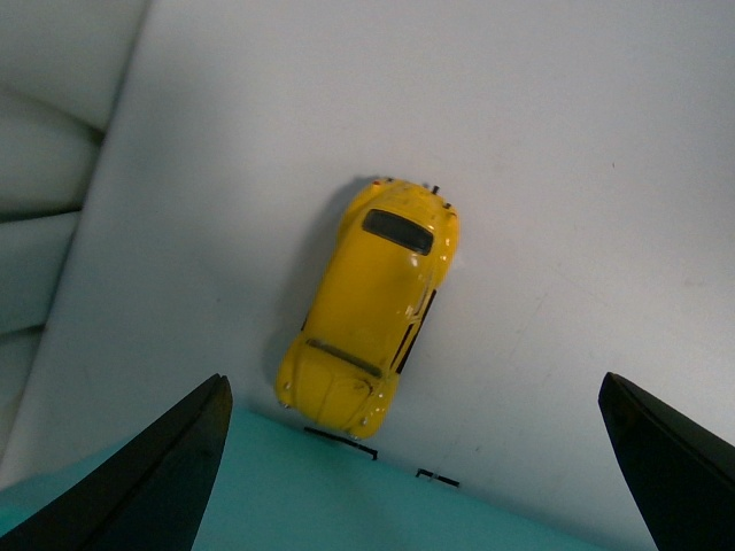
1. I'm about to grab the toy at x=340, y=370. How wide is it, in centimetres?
Roughly 4.0 centimetres.
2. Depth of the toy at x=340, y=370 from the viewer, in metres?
About 0.169 metres.
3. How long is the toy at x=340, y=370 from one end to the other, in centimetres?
Around 9.9 centimetres, longest side.
